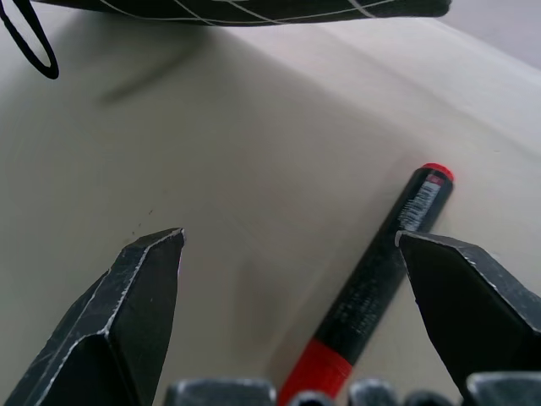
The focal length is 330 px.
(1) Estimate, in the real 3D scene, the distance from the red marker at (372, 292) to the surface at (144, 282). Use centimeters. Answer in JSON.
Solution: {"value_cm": 8.2}
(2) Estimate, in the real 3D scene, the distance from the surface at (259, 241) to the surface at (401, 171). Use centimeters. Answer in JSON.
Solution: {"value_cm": 6.8}
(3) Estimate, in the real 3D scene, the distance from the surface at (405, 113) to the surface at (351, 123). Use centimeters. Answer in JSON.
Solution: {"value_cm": 2.6}
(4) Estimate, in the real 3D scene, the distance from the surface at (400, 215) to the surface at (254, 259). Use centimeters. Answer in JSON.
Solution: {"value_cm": 6.1}
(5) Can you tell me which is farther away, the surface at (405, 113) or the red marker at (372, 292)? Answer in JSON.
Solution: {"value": "surface at (405, 113)"}
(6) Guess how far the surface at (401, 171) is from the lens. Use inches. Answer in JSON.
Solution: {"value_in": 5.6}
